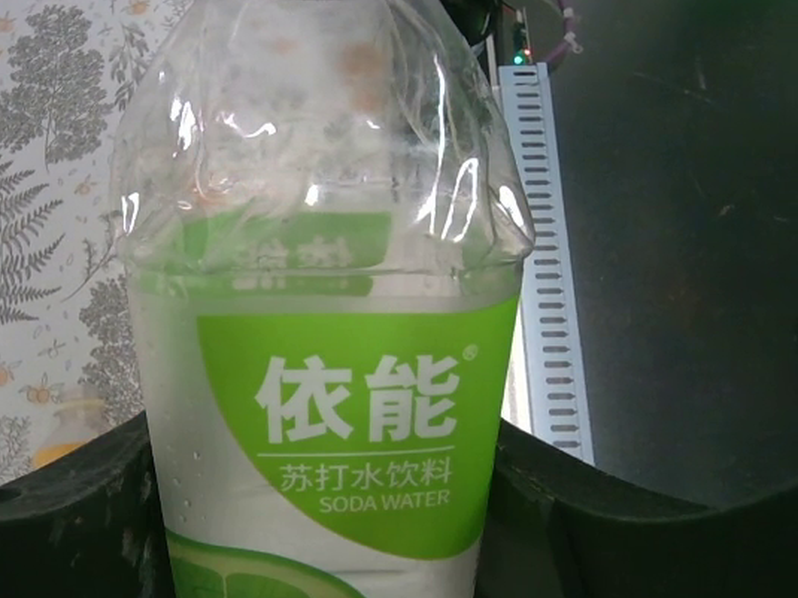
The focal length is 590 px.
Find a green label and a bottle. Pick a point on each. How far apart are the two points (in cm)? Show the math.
Green label: at (366, 413), depth ≈ 7.4 cm
Bottle: at (322, 230), depth ≈ 6.9 cm
Gap in the image plane ≈ 2.3 cm
Depth gap = 7.4 - 6.9 = 0.5 cm
Total distance = √(gap in the image plane² + depth gap²) = √(2.3² + 0.5²) = 2.4 cm
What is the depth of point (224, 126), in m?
0.074
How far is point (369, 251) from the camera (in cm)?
7.0
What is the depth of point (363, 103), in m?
0.074
